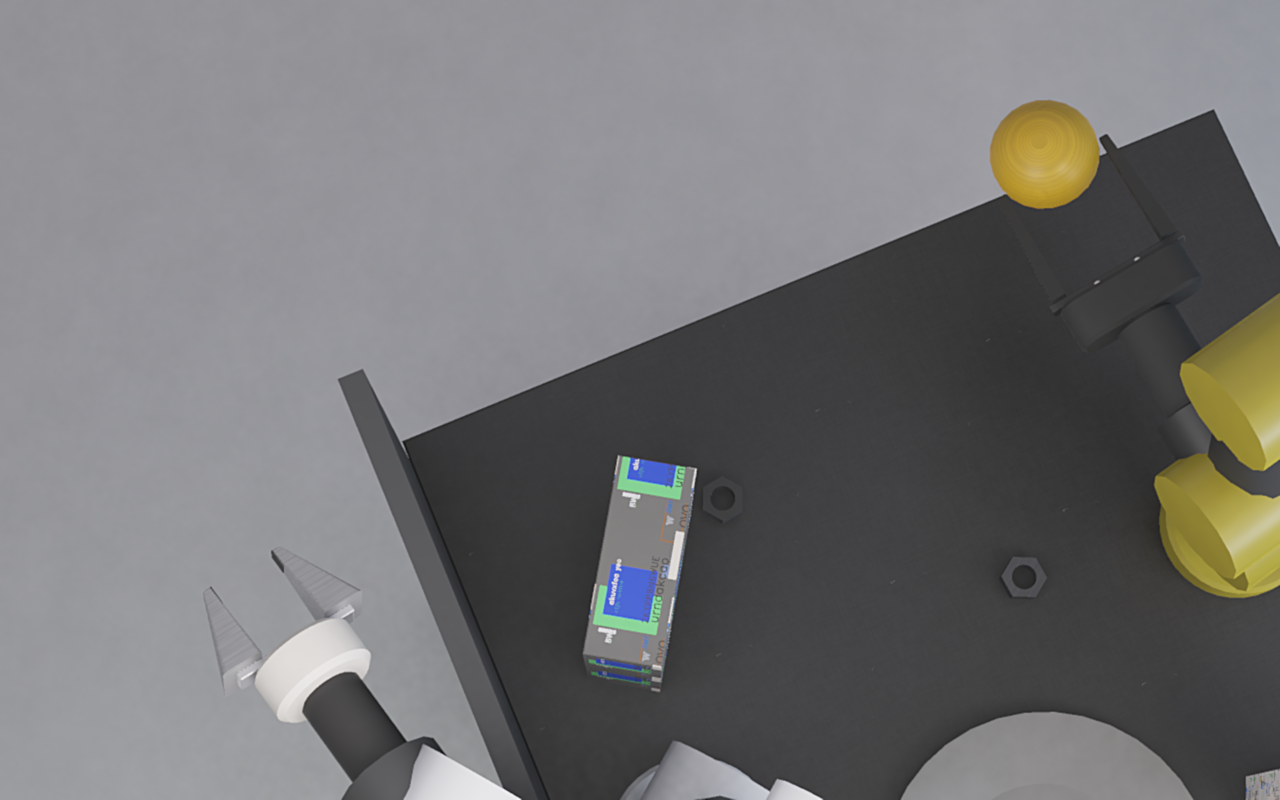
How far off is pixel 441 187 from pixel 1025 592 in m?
1.20

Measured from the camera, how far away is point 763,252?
313.0 cm

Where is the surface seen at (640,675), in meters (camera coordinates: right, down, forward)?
(0.000, 0.211, 2.036)

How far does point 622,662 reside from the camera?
76.99 inches

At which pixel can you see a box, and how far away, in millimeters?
(638, 573), 1954 millimeters

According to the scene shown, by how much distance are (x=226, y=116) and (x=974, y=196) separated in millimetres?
894

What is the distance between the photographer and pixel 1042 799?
213.4 cm

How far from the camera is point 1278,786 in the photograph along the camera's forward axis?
2029 millimetres

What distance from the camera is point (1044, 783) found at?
2.14m

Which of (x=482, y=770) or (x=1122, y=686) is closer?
(x=1122, y=686)

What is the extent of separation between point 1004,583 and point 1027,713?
10.7cm

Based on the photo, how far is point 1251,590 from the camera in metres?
2.14

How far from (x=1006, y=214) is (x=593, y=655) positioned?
457mm

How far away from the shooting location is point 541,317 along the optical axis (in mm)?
3115

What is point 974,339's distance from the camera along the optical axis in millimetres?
2210

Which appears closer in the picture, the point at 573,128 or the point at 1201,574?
the point at 1201,574

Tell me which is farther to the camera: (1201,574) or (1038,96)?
(1038,96)

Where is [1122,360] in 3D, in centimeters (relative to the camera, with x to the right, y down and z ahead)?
(40.1, -3.3, 220.7)
